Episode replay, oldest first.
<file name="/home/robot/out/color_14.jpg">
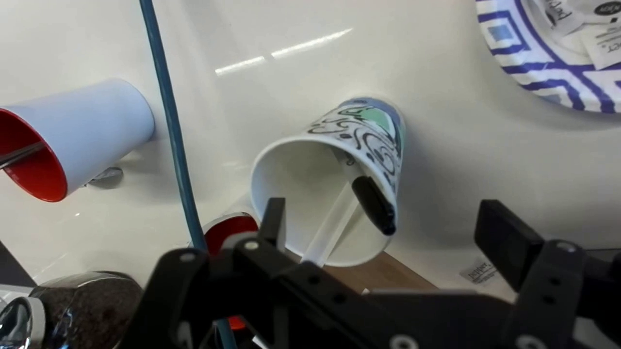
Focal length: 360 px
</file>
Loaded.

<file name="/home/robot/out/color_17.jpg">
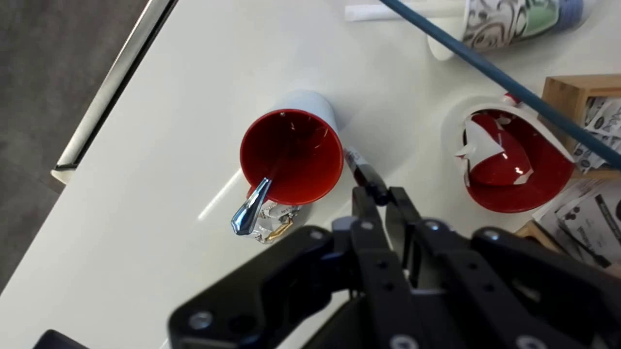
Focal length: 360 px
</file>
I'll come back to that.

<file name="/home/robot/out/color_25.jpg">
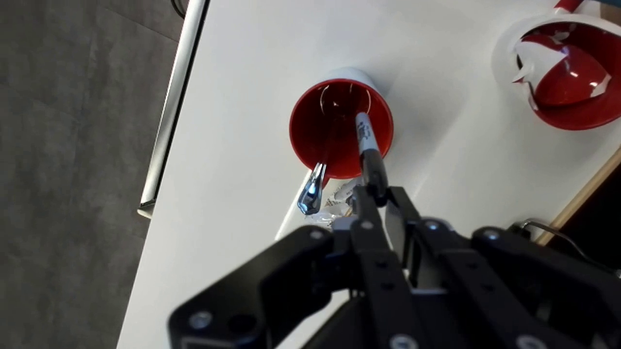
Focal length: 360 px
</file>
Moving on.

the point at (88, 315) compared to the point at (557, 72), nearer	The point at (557, 72)
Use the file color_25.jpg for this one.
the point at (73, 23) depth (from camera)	54 in
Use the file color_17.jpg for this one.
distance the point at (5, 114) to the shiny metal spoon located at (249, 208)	67 in
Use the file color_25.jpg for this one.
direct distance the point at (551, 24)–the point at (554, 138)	5 in
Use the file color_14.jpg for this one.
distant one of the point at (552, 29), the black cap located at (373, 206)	The point at (552, 29)
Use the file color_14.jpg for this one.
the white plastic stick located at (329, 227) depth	8 in
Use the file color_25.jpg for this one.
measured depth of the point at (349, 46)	15 in
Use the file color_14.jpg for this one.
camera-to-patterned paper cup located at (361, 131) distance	8 in
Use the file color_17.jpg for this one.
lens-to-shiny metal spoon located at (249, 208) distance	12 in
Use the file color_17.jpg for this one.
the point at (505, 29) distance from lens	13 in
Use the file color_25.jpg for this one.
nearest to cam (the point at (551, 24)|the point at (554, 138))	The point at (551, 24)
